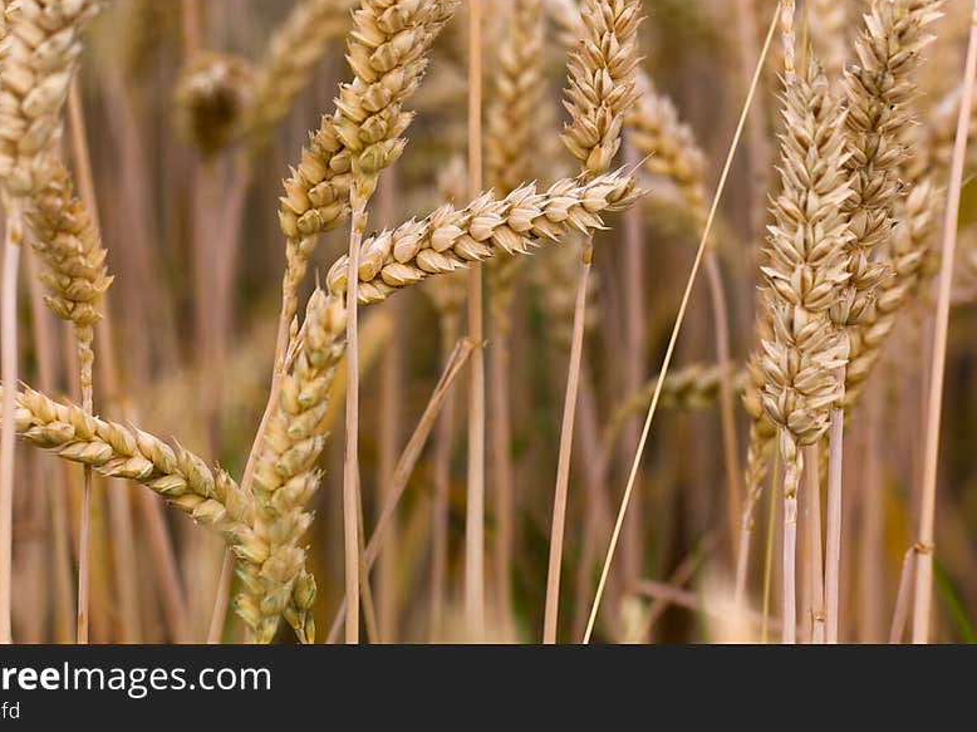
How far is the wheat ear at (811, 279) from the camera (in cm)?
85.2
